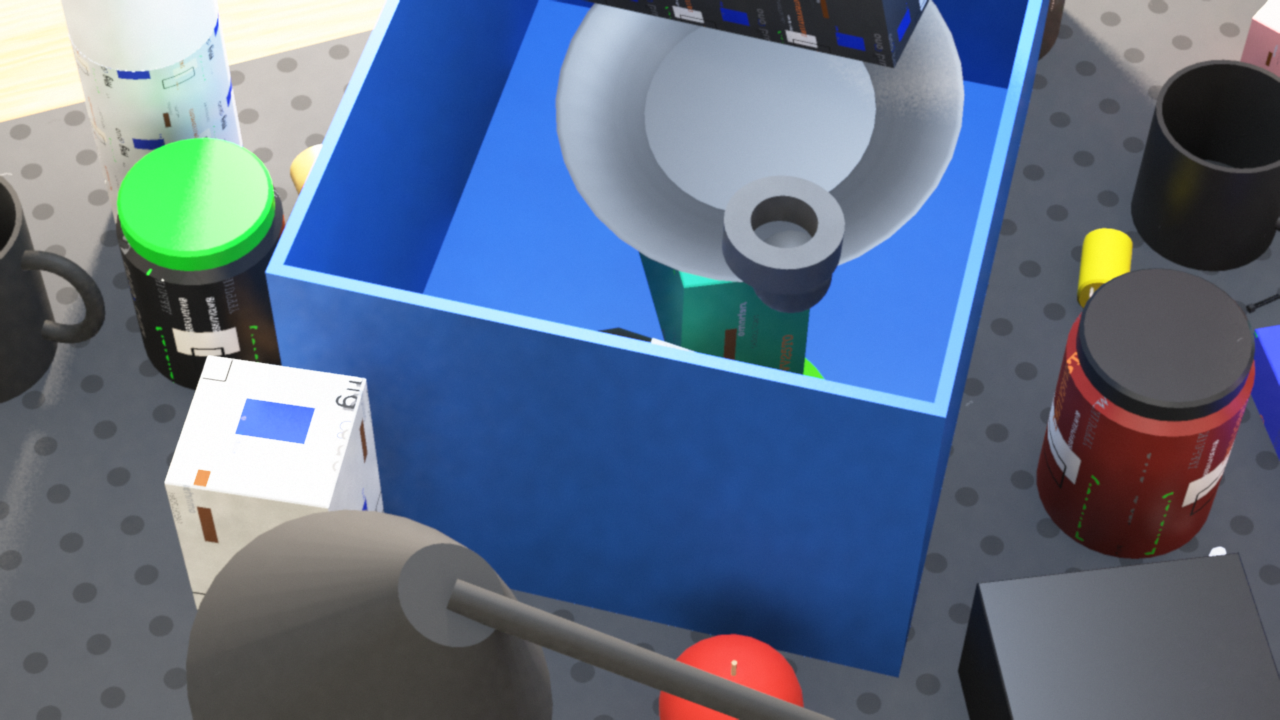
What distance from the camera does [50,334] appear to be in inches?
52.21

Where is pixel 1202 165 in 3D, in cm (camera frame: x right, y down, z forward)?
(29.4, -10.2, 132.9)

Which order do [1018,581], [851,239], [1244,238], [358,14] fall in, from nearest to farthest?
[1018,581] < [851,239] < [1244,238] < [358,14]

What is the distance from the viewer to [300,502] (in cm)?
106.0

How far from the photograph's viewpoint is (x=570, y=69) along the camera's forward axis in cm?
130.5

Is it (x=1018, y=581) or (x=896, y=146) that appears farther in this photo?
(x=896, y=146)

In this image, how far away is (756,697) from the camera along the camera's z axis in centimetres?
90.7

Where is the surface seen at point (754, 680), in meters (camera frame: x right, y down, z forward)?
(0.053, 0.147, 1.168)

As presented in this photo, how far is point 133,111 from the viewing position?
1.295m

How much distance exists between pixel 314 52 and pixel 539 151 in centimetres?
15.4

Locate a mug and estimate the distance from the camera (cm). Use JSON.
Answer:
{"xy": [31, 302], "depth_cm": 130.4}

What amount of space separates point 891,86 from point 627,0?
14.1 cm

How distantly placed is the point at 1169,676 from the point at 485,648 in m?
0.380

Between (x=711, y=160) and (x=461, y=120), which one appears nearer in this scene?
(x=711, y=160)

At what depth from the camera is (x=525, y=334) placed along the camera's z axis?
109.3cm

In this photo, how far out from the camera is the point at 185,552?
3.636 feet

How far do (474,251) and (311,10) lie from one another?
121.3 cm

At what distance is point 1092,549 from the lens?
4.188 ft
